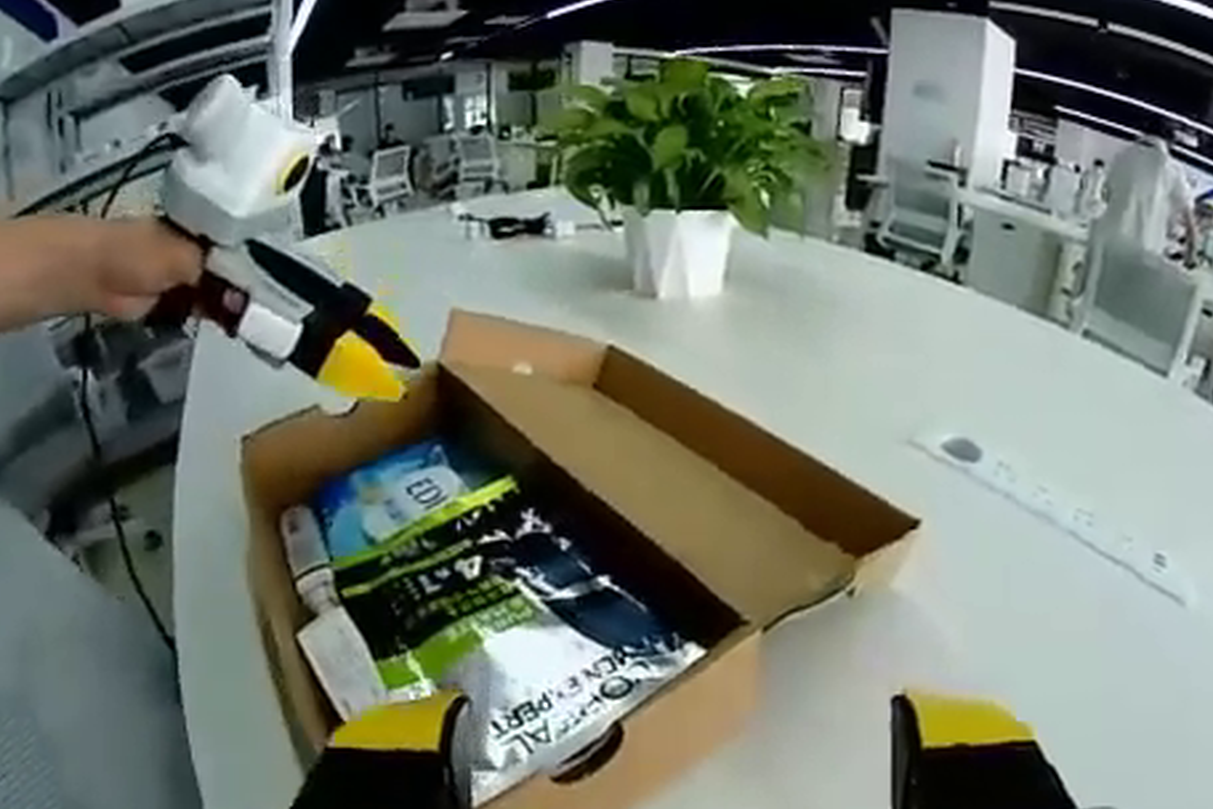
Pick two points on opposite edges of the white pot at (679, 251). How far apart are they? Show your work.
True span ≈ 13.4 cm
Edges: (629, 255), (727, 255)
Span in the image = 727 − 629 = 98 px
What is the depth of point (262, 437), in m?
0.29
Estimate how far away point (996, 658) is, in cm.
27.9
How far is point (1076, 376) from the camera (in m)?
0.63
